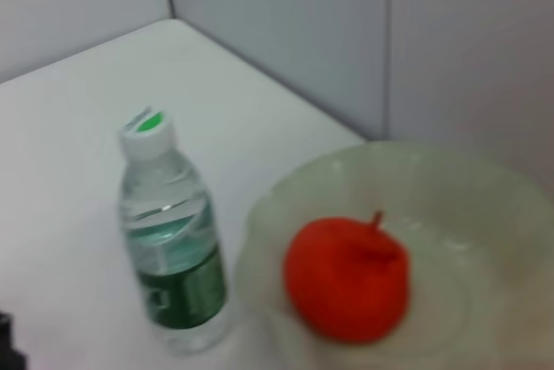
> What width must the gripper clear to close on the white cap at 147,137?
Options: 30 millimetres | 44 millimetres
30 millimetres
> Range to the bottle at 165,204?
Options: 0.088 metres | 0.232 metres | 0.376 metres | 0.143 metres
0.376 metres
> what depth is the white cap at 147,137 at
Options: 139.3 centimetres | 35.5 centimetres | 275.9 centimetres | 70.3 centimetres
35.5 centimetres
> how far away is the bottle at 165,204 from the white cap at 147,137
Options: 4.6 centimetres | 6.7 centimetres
4.6 centimetres
